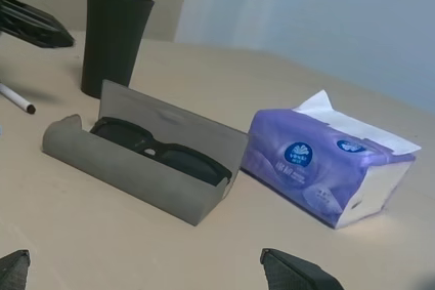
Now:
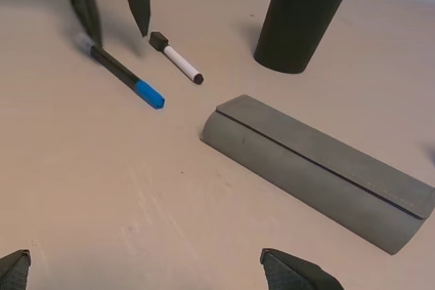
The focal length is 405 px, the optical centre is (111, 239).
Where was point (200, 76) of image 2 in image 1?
[31, 106]
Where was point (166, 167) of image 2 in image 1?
[4, 182]
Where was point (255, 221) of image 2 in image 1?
[88, 216]
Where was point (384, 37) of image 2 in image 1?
[185, 70]
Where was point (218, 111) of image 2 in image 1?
[45, 129]
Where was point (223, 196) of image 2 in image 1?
[59, 199]
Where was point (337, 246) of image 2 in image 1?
[158, 225]
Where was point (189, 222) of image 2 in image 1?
[29, 224]
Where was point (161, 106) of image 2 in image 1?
out of view
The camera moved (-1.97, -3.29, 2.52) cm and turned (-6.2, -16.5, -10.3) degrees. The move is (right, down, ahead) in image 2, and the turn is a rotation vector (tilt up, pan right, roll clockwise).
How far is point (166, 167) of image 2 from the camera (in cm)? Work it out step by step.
Match in image 1: (4, 182)
Lens distortion: small
With the camera's turn undone = (4, 182) rotated by (6.2, 16.5, 10.3) degrees = (137, 131)
Parallax in y = 131 - 167 = -36 px
Pixels from centre = 131 - 239 = -108 px
Depth = (focal length · move down - pixels from centre · move ahead) / parallax = (405 · (-3.29) - (-108) · 2.52) / (-36) = (-1332.45 - (-272.16)) / (-36) = -1060.29 / (-36) = 29.5 cm
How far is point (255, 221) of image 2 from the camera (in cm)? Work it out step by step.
Match in image 1: (88, 216)
Lens distortion: small
With the camera's turn undone = (88, 216) rotated by (6.2, 16.5, 10.3) degrees = (215, 177)
Parallax in y = 177 - 221 = -44 px
Pixels from centre = 177 - 239 = -62 px
Depth = (focal length · move down - pixels from centre · move ahead) / parallax = (405 · (-3.29) - (-62) · 2.52) / (-44) = (-1332.45 - (-156.24)) / (-44) = -1176.21 / (-44) = 26.7 cm
